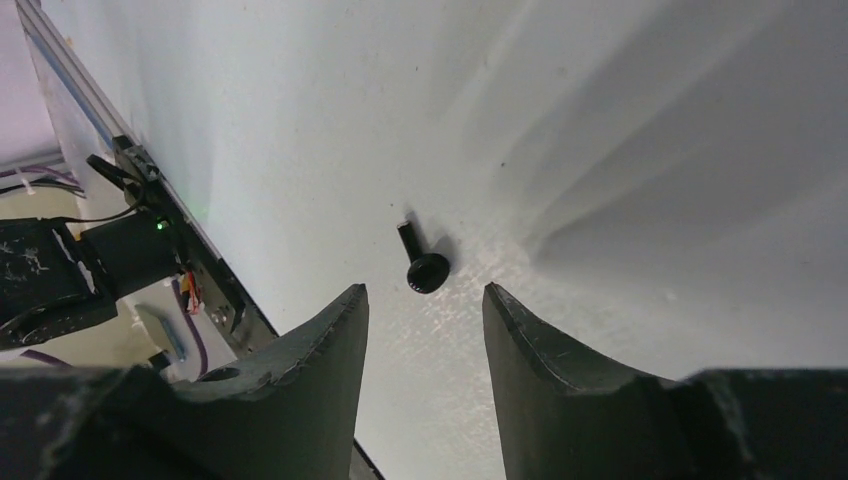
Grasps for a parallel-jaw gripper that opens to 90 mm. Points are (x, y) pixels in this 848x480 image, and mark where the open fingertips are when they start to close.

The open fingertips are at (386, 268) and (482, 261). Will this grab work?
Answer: No

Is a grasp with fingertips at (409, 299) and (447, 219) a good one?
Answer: Yes

